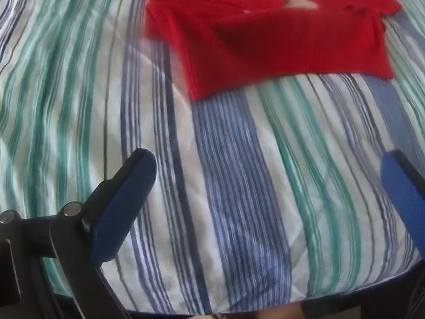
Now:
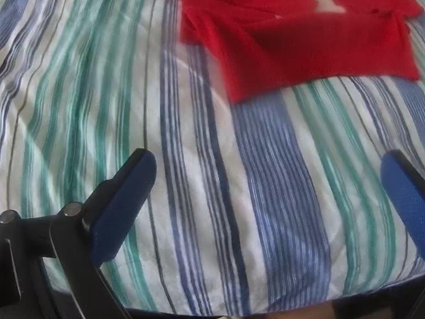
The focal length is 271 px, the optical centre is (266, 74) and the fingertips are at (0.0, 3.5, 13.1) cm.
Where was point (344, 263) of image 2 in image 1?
[305, 266]
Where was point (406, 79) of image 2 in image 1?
[379, 77]
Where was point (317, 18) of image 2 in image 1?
[287, 14]
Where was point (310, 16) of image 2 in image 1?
[280, 12]
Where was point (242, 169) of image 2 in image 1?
[199, 169]
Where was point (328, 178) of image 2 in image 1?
[289, 179]
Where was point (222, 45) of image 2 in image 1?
[183, 41]
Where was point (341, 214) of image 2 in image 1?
[301, 217]
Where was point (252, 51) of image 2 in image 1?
[215, 47]
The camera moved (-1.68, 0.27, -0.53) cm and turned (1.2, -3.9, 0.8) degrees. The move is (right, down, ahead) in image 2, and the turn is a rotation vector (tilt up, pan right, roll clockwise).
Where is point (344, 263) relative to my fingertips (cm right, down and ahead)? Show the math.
Match in image 1: (305, 266)
Lens distortion: too large to triangulate
Depth ≈ 16.5 cm
Right of the camera ≈ 6.0 cm
Down from the camera ≈ 14.5 cm
From the fingertips = (right, down, depth) − fingertips = (6.0, 14.5, 16.5) − (0.0, 3.5, 13.1) = (6.0, 11.0, 3.4) cm
Is that point where the fingertips would close? no
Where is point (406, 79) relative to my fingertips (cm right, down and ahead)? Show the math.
Match in image 1: (379, 77)
Lens distortion: too large to triangulate
Depth ≈ 31.8 cm
Right of the camera ≈ 18.2 cm
Down from the camera ≈ 0.6 cm
From the fingertips = (right, down, depth) − fingertips = (18.2, 0.6, 31.8) − (0.0, 3.5, 13.1) = (18.2, -2.9, 18.7) cm
Is that point where the fingertips would close? no
